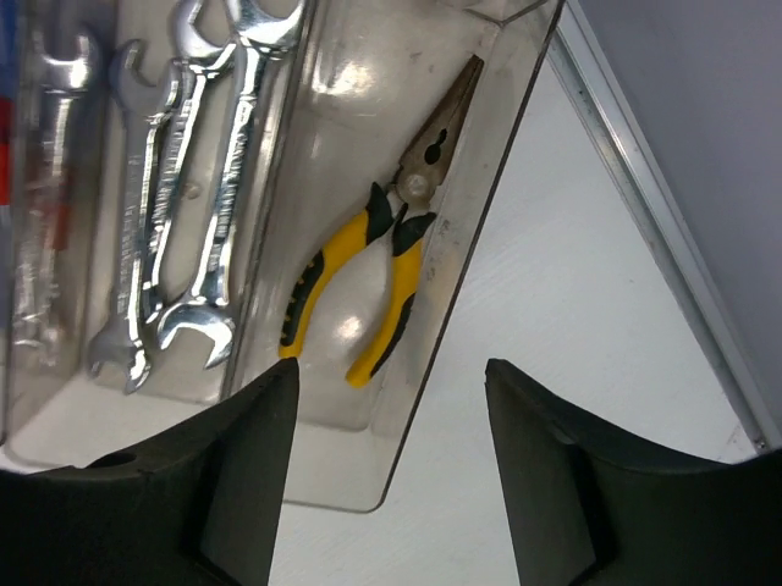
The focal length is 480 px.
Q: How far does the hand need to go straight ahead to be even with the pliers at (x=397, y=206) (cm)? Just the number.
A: 10.5
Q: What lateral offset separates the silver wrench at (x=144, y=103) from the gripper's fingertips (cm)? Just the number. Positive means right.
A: -10.6
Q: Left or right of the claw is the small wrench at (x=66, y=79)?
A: left
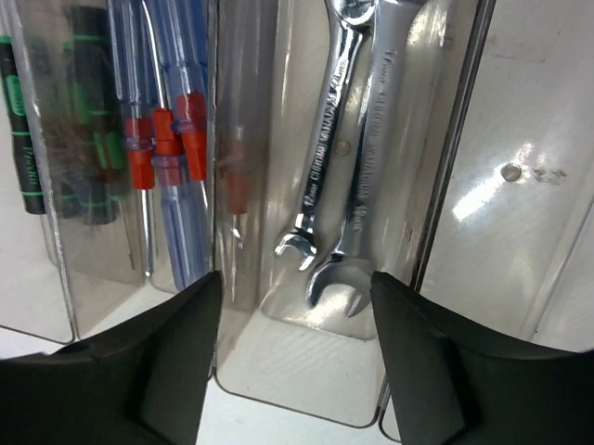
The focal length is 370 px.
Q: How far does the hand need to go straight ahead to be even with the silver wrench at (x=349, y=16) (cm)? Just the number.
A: 9.0
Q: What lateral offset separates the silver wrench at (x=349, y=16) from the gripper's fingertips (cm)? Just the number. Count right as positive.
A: 2.3
